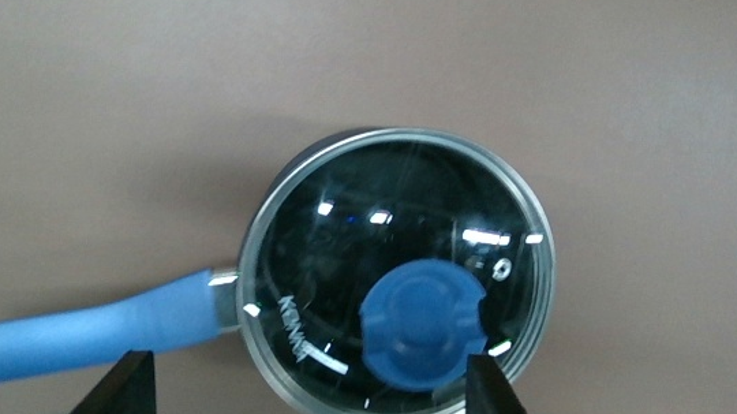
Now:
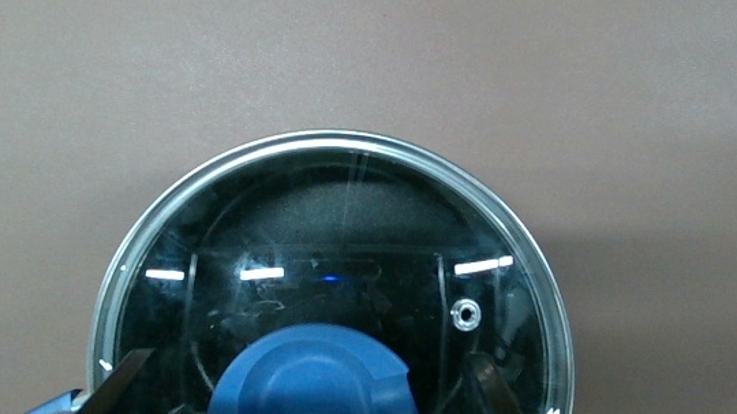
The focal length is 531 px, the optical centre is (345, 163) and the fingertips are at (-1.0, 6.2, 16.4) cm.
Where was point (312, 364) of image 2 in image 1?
[423, 283]
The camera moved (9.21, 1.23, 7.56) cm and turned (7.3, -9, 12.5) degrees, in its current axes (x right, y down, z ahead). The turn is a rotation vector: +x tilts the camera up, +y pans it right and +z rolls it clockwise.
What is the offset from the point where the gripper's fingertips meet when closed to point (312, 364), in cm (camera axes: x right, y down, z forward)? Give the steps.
Match in image 1: (423, 283)
Lens distortion: small
With the camera's turn undone = (423, 283) rotated by (-7.3, 9, -12.5) degrees = (549, 332)
Disparity in x = 549 - 312 = 237 px
Pixels from centre = 549 - 345 = 204 px
Depth = (focal length · move right - pixels from centre · move ahead) / disparity = (531 · 9.21 - 204 · 7.56) / 237 = (4890.51 - 1542.24) / 237 = 3348.27 / 237 = 14.1 cm
Right of the camera = (x - centre x) · depth / focal length = (312 - 345) · 14.1 / 531 = -0.9 cm
Down from the camera = (y - centre y) · depth / focal length = (364 - 163) · 14.1 / 531 = 5.3 cm
Offset = (right, down, depth) - fingertips = (-0.9, 5.3, 14.1) - (-1.0, 6.2, 16.4) = (0.1, -0.9, -2.3) cm
Between the fingers? maybe
